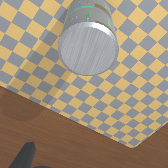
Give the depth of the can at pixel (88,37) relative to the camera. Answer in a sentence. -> Seen from the camera, the can at pixel (88,37) lies at a depth of 0.211 metres.
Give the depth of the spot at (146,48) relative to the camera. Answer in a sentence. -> Seen from the camera, the spot at (146,48) lies at a depth of 0.350 metres.
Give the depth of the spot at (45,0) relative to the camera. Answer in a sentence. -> Seen from the camera, the spot at (45,0) lies at a depth of 0.309 metres.
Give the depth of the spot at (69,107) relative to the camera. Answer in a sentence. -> Seen from the camera, the spot at (69,107) lies at a depth of 0.437 metres.
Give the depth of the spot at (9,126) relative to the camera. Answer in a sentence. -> Seen from the camera, the spot at (9,126) lies at a depth of 0.478 metres.
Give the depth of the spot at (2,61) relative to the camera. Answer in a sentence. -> Seen from the camera, the spot at (2,61) lies at a depth of 0.376 metres.
